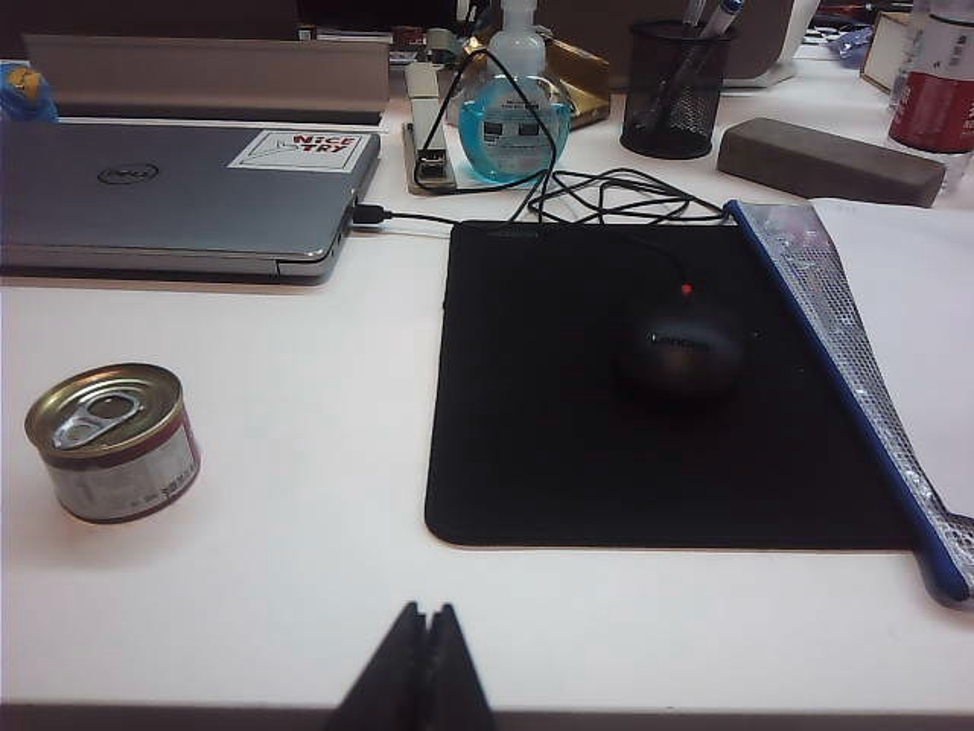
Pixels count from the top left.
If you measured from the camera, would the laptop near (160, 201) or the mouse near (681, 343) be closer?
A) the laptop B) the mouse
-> B
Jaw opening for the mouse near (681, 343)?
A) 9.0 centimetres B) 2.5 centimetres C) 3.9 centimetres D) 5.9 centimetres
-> D
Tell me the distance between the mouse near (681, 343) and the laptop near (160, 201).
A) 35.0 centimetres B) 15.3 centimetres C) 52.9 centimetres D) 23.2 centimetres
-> A
